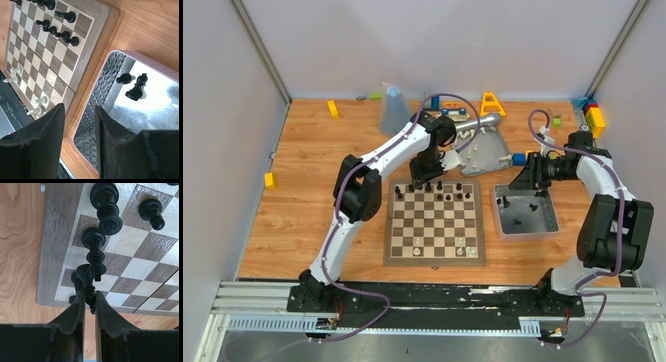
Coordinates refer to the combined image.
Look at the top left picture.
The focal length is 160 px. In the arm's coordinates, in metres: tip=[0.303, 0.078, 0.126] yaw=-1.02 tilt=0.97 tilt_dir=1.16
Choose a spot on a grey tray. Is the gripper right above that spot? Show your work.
Grey tray: pixel (104, 89)
Where the gripper would land: (124, 94)
Gap right in the image ≈ -0.036 m
Gap up in the image ≈ 0.004 m
Image right, in the arm's axes = (cos(yaw), sin(yaw)) = (cos(-1.02), sin(-1.02)) = (0.523, -0.852)
Image up, in the arm's axes = (-sin(yaw), cos(yaw)) = (0.852, 0.523)
Move = gap right * image right + gap up * image up = -0.036 * (0.523, -0.852) + 0.004 * (0.852, 0.523) = (-0.015, 0.033) m
Goal = tip + move = (0.303, 0.078) + (-0.015, 0.033) = (0.288, 0.111) m
Distance to move = sqrt((-0.015)^2 + 0.033^2) = 0.036 m
Lined up (within 0.02 m)? 0.036 >= 0.02, so no
